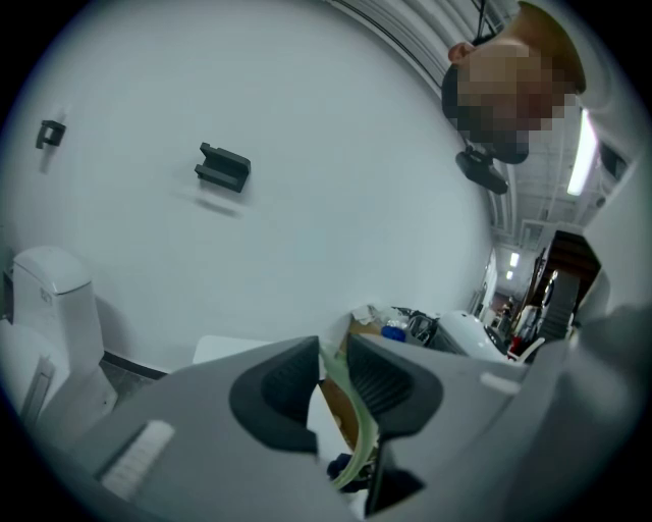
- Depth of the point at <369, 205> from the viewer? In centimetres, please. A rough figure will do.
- Roughly 72 cm.
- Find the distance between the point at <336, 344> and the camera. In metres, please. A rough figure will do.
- I'd say 0.85 m.
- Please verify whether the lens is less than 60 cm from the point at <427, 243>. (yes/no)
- No.
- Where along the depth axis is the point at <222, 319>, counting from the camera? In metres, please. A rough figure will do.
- The depth is 0.56 m.
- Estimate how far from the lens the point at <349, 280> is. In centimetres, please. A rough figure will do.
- Somewhere near 77 cm.
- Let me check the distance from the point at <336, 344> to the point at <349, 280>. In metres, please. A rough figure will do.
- They're about 0.41 m apart.
